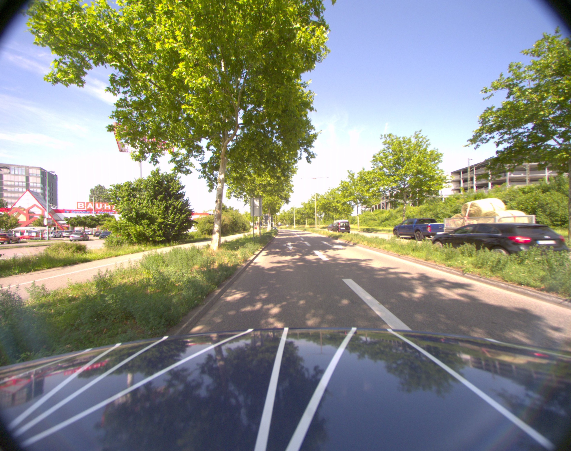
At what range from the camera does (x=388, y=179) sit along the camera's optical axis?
24.3 meters

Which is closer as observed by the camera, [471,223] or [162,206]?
[471,223]

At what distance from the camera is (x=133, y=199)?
1646cm

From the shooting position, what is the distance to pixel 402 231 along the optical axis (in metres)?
17.9

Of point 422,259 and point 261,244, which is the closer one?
point 422,259

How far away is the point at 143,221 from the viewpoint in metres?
15.1

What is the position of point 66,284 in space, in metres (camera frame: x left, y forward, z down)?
(6.66, 6.06, 1.72)

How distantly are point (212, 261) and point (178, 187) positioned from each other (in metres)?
12.5

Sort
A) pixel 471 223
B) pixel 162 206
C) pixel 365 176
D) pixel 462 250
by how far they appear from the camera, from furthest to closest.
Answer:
1. pixel 365 176
2. pixel 162 206
3. pixel 471 223
4. pixel 462 250

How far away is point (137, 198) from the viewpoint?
54.9ft

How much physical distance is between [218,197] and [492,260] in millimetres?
10416

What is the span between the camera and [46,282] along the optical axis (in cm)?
638

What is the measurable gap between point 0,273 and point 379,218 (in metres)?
64.2

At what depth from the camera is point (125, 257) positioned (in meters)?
11.5

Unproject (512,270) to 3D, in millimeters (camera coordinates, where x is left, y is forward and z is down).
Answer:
(-5590, 4964, 1050)

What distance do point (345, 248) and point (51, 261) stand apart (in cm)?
1480

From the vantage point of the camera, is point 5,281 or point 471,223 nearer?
point 5,281

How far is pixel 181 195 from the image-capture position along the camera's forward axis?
1959cm

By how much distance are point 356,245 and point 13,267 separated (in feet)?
54.0

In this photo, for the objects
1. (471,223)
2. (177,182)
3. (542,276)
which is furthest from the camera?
(177,182)

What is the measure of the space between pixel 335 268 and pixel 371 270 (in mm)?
1215

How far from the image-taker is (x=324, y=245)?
15046 millimetres

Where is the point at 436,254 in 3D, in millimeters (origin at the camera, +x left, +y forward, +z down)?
(-6003, 8008, 1062)
